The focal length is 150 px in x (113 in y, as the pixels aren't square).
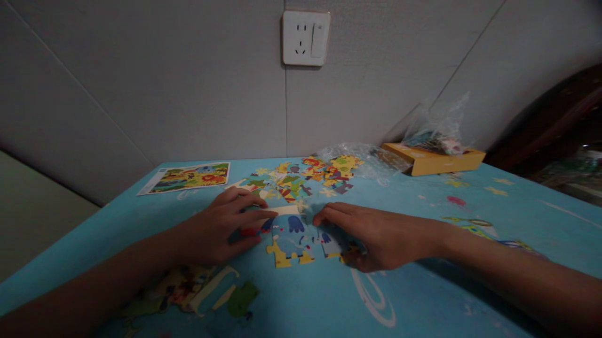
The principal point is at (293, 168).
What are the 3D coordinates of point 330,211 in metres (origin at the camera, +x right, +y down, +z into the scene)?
(0.053, 0.080, 0.206)

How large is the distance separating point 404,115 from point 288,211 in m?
0.47

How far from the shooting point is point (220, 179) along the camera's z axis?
360mm

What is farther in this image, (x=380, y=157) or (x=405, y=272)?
(x=380, y=157)

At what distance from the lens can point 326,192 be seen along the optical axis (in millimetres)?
322

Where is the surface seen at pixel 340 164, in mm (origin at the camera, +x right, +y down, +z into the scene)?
(128, -13, 395)

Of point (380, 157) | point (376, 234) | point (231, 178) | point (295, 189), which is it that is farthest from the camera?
point (380, 157)

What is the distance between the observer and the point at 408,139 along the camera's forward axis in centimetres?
42.0

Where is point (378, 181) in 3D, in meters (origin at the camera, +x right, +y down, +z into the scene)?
(0.212, 0.044, 0.359)

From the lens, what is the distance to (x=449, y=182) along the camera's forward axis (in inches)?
14.37

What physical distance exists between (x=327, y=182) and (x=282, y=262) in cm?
22.1

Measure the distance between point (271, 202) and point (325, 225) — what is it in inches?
4.61

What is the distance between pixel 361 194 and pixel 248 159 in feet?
1.13

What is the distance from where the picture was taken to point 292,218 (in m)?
0.26

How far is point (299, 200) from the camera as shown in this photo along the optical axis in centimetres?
29.8

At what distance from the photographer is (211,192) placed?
0.32m

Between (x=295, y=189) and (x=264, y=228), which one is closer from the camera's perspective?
(x=264, y=228)

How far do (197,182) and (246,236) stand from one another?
0.22m

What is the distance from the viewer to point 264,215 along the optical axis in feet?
0.71

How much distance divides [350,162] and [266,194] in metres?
0.25

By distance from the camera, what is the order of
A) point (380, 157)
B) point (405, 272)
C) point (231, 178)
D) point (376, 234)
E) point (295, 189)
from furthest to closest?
point (380, 157) > point (231, 178) > point (295, 189) > point (405, 272) > point (376, 234)

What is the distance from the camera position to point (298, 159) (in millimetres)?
460
